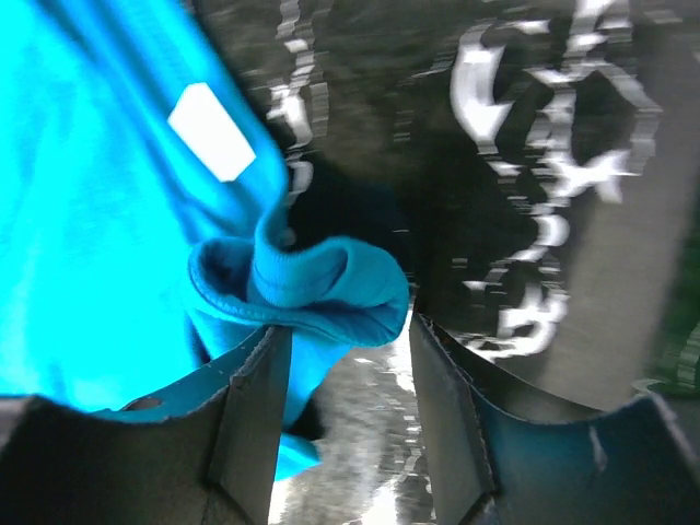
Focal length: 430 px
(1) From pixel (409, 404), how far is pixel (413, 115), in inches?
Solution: 4 inches
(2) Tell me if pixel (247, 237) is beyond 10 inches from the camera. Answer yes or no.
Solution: no
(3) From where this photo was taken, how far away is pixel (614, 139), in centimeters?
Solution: 11 centimeters
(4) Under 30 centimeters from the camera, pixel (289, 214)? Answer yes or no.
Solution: yes
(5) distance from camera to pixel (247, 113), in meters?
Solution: 0.13 meters
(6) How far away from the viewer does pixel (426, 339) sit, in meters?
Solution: 0.12 meters
